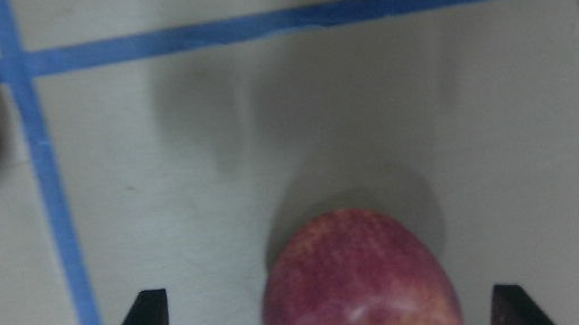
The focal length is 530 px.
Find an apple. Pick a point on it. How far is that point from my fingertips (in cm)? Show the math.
Where the fingertips would meet: pixel (326, 299), depth ≈ 16.0 cm
Apple: pixel (362, 307), depth ≈ 17.1 cm
Forward = object depth - fingertip depth = 17.1 - 16.0 = 1.1 cm
Right of the fingertips ≈ 1.3 cm
Down from the fingertips ≈ 0.7 cm
Total distance = √(forward² + right² + down²) = √(1.1² + 1.3² + 0.7²) = 1.8 cm
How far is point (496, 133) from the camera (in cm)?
21.5
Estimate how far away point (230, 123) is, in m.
0.20
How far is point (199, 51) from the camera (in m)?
0.19
